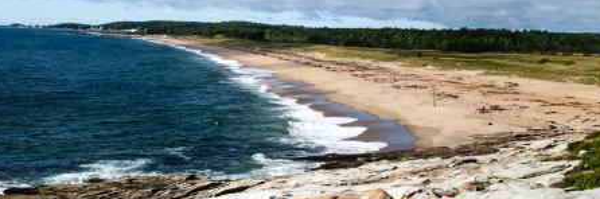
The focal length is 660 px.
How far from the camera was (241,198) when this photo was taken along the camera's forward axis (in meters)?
19.2

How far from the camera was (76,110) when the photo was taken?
166 ft

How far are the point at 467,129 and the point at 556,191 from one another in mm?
26054

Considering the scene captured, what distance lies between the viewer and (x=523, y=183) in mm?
20980

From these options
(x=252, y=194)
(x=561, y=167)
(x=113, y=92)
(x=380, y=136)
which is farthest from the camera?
(x=113, y=92)

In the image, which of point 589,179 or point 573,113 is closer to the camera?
point 589,179

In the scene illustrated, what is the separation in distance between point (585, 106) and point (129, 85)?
45566 millimetres

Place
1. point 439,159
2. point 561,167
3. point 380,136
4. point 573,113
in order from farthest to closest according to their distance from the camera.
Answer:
point 573,113 > point 380,136 > point 439,159 > point 561,167

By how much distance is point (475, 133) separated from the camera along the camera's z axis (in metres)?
40.0

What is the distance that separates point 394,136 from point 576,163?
1601cm

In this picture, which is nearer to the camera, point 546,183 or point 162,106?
point 546,183

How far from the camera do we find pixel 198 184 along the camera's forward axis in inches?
1035

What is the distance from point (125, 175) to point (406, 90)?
40.8m

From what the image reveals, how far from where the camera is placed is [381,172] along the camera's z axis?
26.6 meters

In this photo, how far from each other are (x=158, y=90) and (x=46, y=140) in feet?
96.2

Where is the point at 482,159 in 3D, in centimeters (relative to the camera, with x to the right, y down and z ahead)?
(772, 257, 2905)

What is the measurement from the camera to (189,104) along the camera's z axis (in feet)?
183

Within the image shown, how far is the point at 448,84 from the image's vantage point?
73098mm

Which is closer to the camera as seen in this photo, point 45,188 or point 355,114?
point 45,188

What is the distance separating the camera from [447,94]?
202ft

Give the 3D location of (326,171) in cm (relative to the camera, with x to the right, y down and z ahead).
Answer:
(106, 309, 2843)

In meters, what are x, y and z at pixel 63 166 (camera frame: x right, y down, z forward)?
(-11.62, 3.27, 31.40)

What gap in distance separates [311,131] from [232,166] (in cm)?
1122
